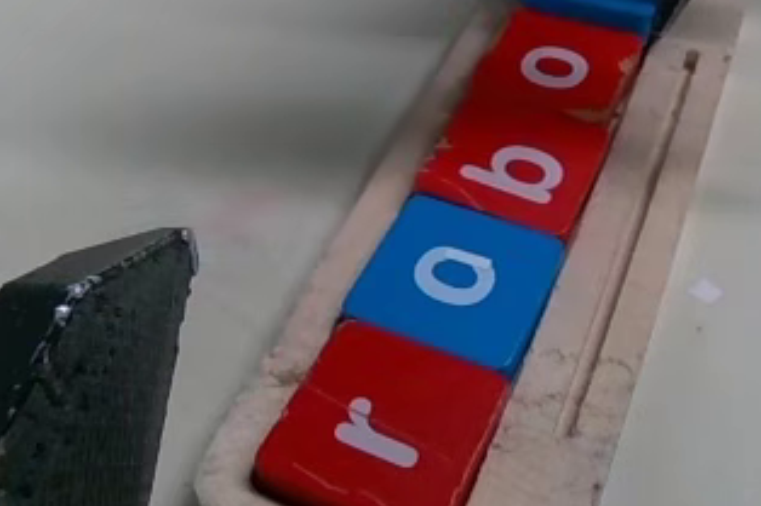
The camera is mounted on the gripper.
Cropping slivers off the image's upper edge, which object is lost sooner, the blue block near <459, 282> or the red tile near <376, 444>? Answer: the blue block
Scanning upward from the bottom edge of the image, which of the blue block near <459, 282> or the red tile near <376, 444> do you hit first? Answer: the red tile
